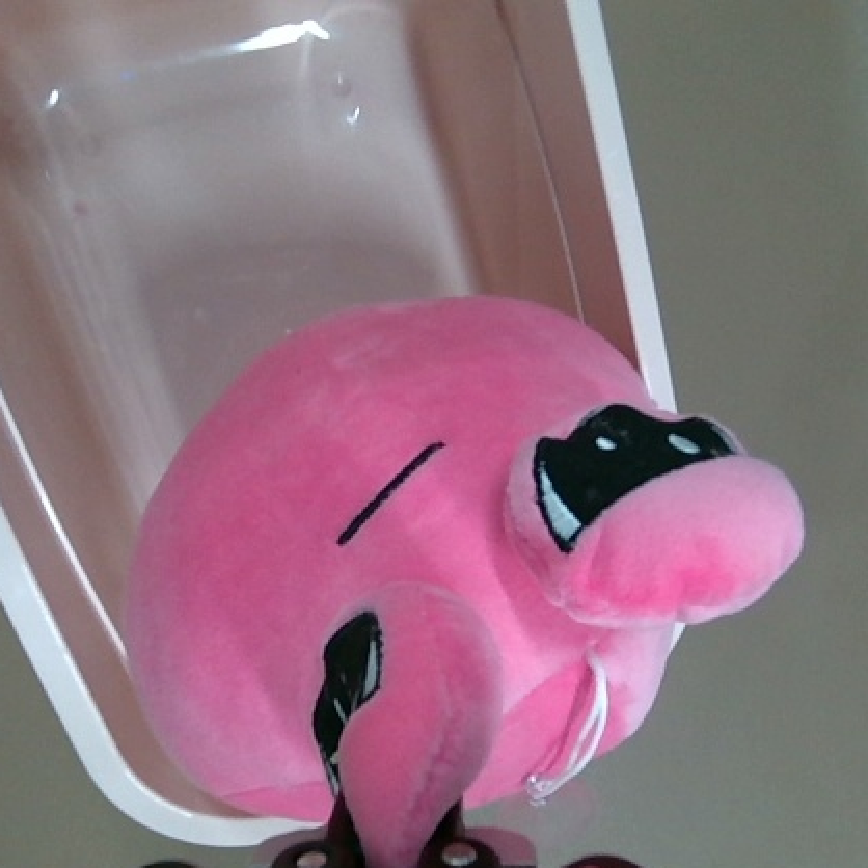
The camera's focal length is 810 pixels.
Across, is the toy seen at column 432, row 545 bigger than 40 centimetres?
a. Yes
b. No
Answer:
b
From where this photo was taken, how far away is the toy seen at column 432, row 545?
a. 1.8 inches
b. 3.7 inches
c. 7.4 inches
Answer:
c
